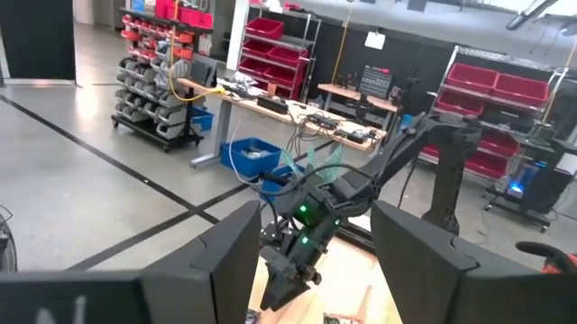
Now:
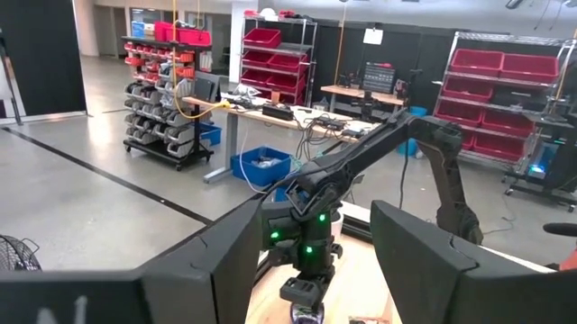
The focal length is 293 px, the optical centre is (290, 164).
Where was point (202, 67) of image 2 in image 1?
[200, 49]
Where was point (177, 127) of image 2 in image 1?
[168, 108]
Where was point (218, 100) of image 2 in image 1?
[214, 85]
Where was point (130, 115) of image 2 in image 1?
[121, 90]
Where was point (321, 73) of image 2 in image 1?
[319, 70]
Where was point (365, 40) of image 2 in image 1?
[367, 43]
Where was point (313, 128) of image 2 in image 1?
[306, 124]
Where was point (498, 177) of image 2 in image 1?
[478, 192]
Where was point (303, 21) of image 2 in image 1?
[307, 16]
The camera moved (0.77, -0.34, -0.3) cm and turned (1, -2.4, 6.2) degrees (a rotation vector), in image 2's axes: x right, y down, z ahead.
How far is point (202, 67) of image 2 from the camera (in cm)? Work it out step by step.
Same point in image 1: (200, 49)
Lens distortion: small
Corrected for the turn = (200, 49) rotated by (-1, 2.4, -6.2) degrees = (202, 66)
Shift in y = 66 - 67 = -1 px, too small to triangulate
Depth by eye: about 291.8 cm
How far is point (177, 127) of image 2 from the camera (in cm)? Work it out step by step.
Same point in image 1: (168, 108)
Lens distortion: small
Corrected for the turn = (168, 108) rotated by (-1, 2.4, -6.2) degrees = (178, 127)
Shift in x = 178 - 177 = 1 px, too small to triangulate
Depth by eye: about 301.2 cm
